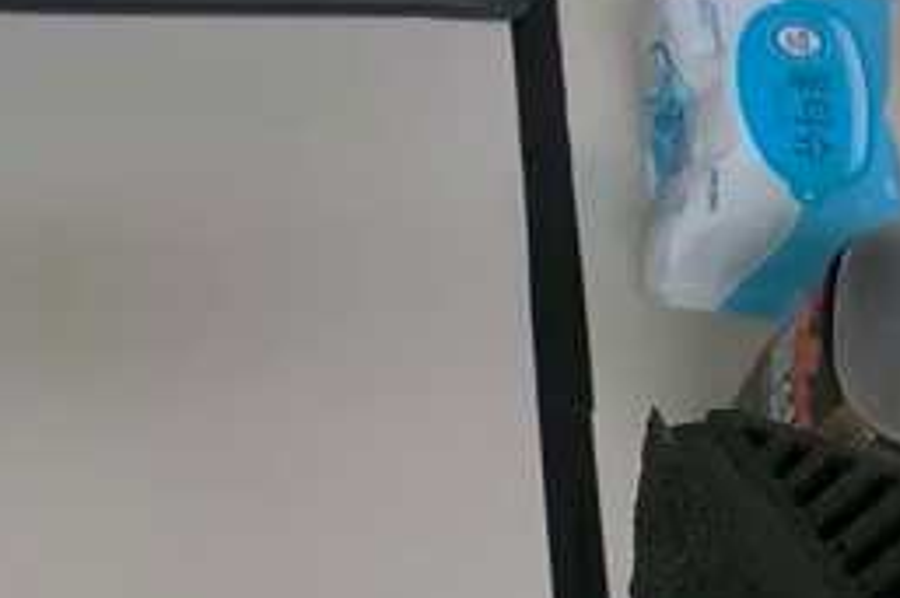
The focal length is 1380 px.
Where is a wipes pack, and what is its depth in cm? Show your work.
Location: (765, 78)
Edges: (649, 152), (894, 152)
Size in the image = 894 - 649 = 245 px
Physical size ≈ 8.3 cm
Distance from the camera = focal length * physical size / size in the image = 1380 * 8.3 / 245 = 46.8 cm
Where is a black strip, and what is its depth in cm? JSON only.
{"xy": [548, 155], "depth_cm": 51.9}
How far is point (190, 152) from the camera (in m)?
0.517
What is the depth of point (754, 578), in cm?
9.1
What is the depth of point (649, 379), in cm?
48.0
